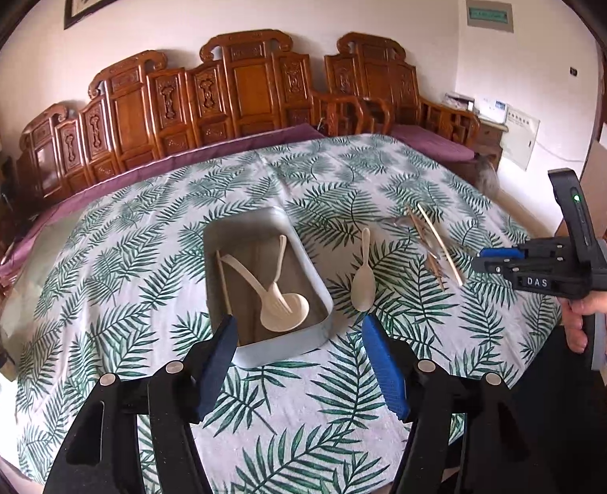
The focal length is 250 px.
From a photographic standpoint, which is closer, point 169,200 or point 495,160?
point 169,200

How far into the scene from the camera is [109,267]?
35.2 centimetres

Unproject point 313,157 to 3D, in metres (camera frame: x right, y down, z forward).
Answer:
(0.029, -0.251, 0.652)

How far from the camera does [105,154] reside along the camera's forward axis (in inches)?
39.02

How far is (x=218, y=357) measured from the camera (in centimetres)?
9.1

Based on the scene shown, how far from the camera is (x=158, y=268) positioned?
0.349m

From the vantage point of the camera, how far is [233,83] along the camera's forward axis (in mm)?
1085

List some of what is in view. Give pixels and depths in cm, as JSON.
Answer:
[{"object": "cream fork", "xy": [278, 272], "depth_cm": 31.7}, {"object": "round table", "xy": [142, 209], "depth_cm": 49.8}, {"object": "chopstick", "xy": [223, 282], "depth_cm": 31.9}, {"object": "grey rectangular tray", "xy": [255, 261], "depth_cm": 35.1}, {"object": "cream spoon", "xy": [276, 310], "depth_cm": 26.0}]

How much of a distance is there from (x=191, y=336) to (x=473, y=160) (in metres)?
1.506

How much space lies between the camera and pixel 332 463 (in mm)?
156

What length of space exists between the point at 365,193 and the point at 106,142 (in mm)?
1429

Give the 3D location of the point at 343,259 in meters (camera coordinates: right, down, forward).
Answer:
(0.058, 0.018, 0.353)

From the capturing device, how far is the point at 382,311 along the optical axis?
28.4 centimetres

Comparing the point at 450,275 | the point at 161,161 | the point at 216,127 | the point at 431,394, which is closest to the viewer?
the point at 431,394

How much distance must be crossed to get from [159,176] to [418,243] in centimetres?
71.2

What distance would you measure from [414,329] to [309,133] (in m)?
1.133

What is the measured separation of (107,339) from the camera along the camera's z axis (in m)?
0.245

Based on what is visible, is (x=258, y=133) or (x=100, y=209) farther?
(x=258, y=133)
